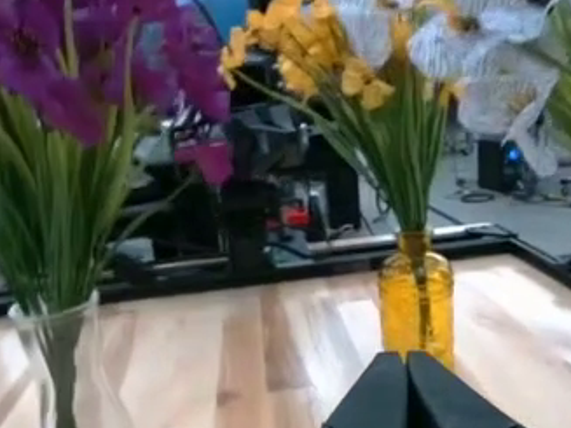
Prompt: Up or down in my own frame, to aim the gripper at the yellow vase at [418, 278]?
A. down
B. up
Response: A. down

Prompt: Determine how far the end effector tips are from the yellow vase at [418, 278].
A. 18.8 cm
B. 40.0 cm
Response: B. 40.0 cm

